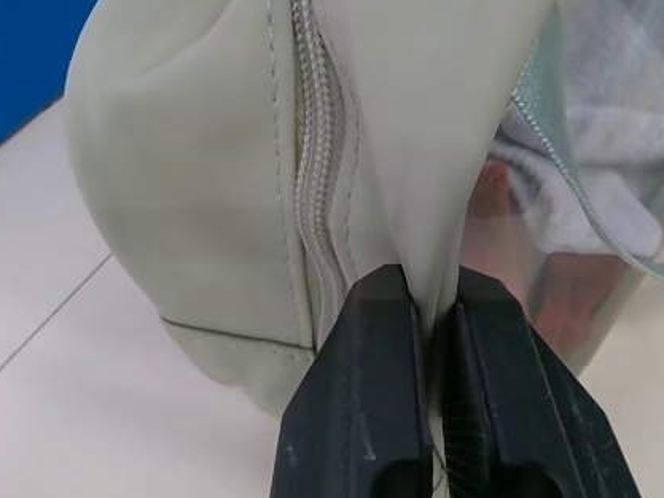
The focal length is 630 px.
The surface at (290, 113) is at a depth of 100 mm.
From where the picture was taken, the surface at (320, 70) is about 95 mm away.
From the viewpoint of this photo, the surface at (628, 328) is 190 mm away.
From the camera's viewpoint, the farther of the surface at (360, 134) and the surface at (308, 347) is the surface at (308, 347).
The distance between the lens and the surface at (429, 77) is 79 mm.
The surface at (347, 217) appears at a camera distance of 105 mm.
